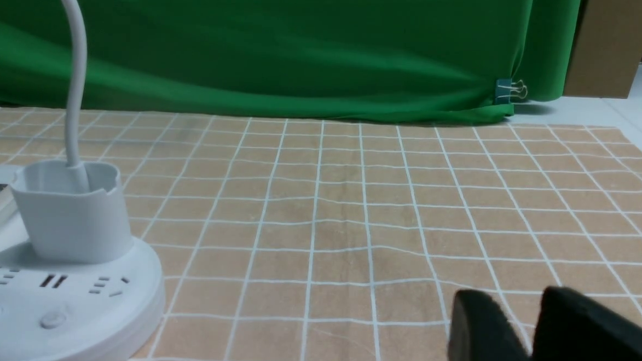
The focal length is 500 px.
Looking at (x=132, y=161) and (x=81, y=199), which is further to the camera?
(x=132, y=161)

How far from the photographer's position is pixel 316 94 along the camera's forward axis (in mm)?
622

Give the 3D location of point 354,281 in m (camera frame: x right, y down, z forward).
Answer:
(0.025, 0.075, 0.368)

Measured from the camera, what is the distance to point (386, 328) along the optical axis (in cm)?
32.8

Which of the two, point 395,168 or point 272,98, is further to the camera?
point 272,98

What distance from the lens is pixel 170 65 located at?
61.5 cm

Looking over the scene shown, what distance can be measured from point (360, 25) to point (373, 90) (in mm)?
79

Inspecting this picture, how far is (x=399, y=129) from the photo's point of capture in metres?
0.59

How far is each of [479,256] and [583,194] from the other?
6.07 inches

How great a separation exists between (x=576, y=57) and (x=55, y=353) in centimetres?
65.7

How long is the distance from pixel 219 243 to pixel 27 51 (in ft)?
1.36

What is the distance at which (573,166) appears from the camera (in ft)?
1.70

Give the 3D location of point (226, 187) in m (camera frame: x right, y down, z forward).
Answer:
(-0.091, 0.007, 0.480)

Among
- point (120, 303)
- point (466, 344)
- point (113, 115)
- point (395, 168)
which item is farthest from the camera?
point (113, 115)

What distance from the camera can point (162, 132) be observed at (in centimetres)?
58.7

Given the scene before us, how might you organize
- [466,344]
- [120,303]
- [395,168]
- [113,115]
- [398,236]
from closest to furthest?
[466,344] < [120,303] < [398,236] < [395,168] < [113,115]

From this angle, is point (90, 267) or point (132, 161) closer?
point (90, 267)

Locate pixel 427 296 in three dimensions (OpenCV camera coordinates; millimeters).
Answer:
(77, 83, 353)

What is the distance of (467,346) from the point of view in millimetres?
87

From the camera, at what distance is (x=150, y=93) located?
2.039 ft

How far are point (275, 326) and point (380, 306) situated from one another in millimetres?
74

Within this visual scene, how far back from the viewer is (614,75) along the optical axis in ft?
2.15

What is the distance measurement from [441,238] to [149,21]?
0.42m
